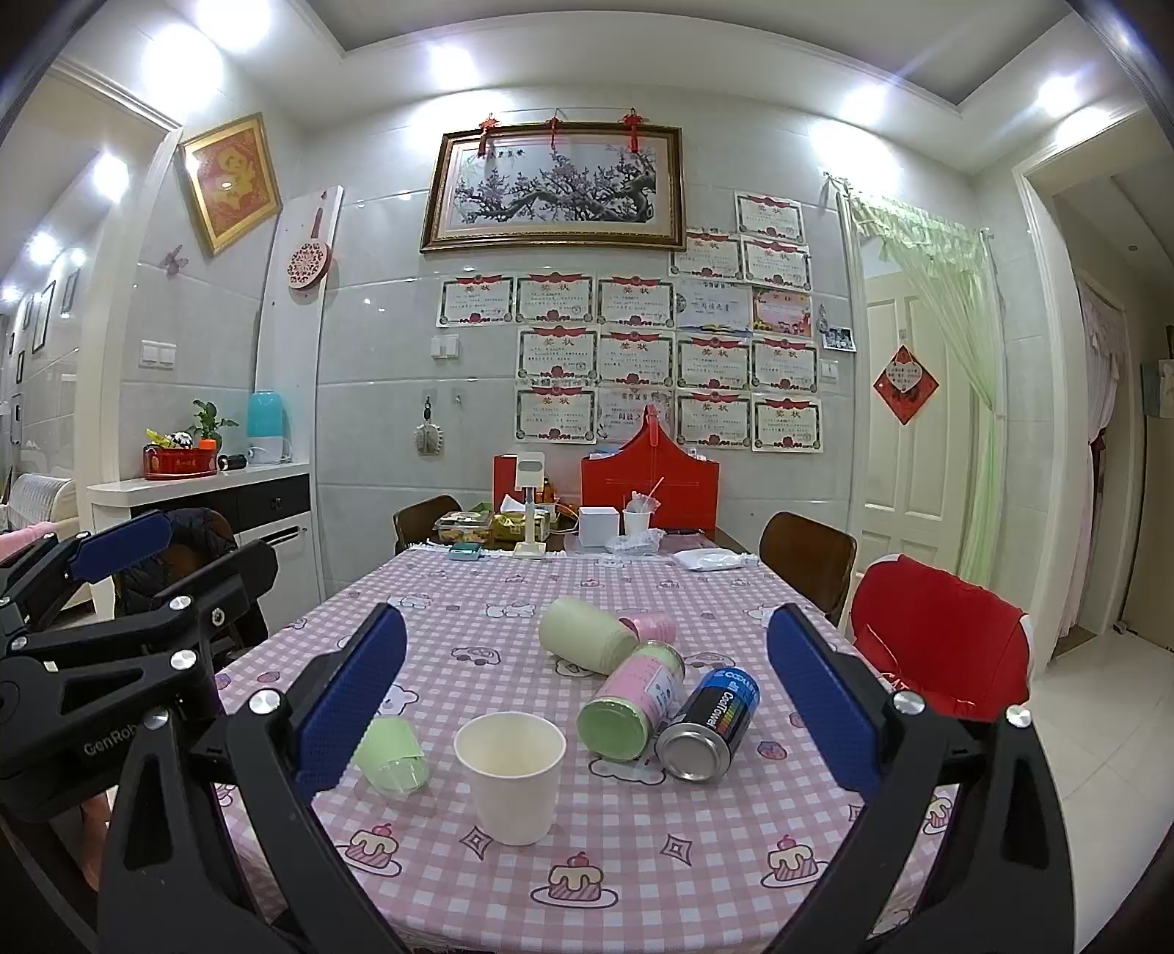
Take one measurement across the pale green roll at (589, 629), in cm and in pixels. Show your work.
Actual span: about 7.3 cm
Opposite edges: (572, 663), (600, 609)
Span in pixels = sqrt((600 - 572)^2 + (663 - 609)^2) = 61 px
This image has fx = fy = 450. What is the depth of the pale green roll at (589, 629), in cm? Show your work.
Distance = focal length * actual span / span in pixels = 450 * 7.3 / 61 = 53.9 cm
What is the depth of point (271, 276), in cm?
146.6
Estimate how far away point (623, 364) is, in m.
1.501
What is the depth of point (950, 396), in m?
1.698
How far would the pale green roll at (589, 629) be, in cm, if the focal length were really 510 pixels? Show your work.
Distance = focal length * actual span / span in pixels = 510 * 7.3 / 61 = 61.0 cm
